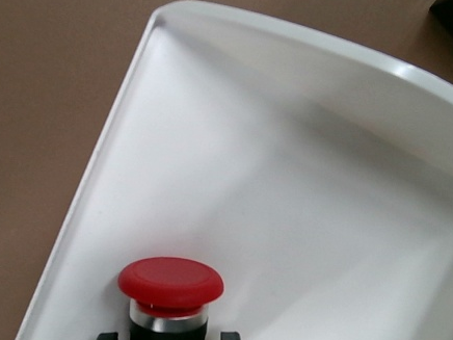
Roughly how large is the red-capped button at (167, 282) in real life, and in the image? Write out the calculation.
True span ≈ 3.6 cm
Edge pixels: (120, 273), (221, 293)
Apparent span = √((221 − 120)² + (293 − 273)²) = 103 px
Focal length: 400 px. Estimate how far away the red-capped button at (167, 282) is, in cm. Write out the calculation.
Distance from the camera = focal length × true span ÷ apparent span = 400 × 3.6 ÷ 103 = 14.0 cm
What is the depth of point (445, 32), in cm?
32.3
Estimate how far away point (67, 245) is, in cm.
15.1
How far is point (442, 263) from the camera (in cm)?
18.2
